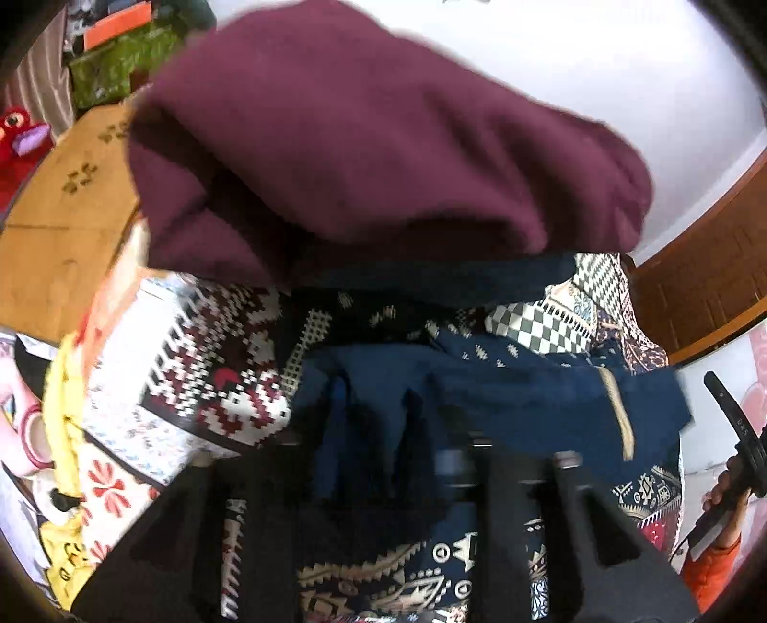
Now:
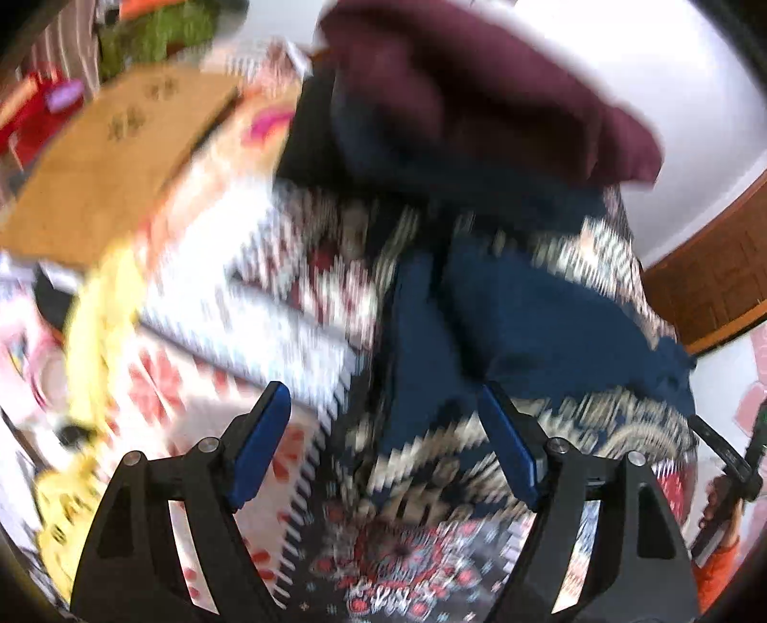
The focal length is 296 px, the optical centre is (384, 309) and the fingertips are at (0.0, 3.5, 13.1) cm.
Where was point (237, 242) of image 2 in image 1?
[145, 362]
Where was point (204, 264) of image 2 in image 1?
[124, 381]
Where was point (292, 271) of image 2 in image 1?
[197, 390]
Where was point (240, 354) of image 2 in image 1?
[161, 470]
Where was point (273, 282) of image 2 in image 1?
[179, 403]
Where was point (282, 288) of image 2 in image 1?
[188, 410]
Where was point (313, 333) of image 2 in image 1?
[222, 451]
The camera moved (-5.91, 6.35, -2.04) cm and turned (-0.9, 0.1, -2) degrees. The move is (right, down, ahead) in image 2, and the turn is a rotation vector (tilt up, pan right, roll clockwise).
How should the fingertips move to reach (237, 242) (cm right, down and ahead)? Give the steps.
In image 1: (145, 362)
Lens distortion: too large to triangulate
Depth by eye ≈ 15.2 cm
Right of the camera ≈ -8.5 cm
Down from the camera ≈ -3.9 cm
From the fingertips = (right, down, depth) − fingertips = (-8.5, -3.9, 15.2) − (0.0, 3.5, 13.1) = (-8.5, -7.4, 2.1) cm
Would the fingertips close on that exact spot? no
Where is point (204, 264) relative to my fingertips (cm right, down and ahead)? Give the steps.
In image 1: (124, 381)
Lens distortion: too large to triangulate
Depth by eye ≈ 13.9 cm
Right of the camera ≈ -9.8 cm
Down from the camera ≈ -2.5 cm
From the fingertips = (right, down, depth) − fingertips = (-9.8, -2.5, 13.9) − (0.0, 3.5, 13.1) = (-9.8, -6.0, 0.8) cm
Would the fingertips close on that exact spot? no
